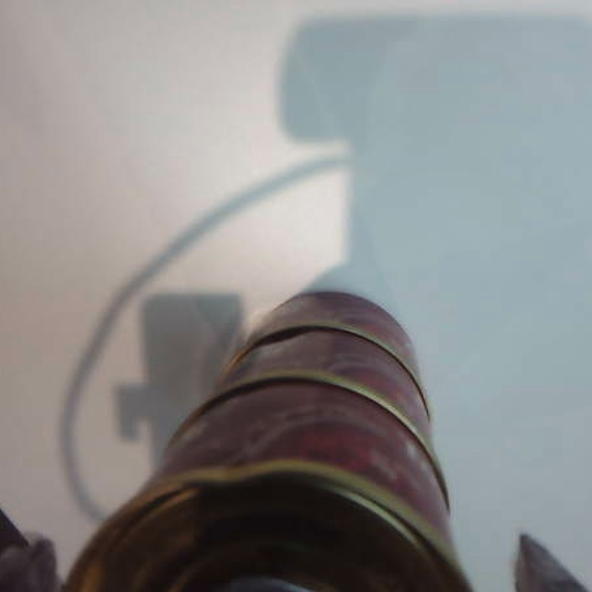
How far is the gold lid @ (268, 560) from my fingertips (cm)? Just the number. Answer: 2.2
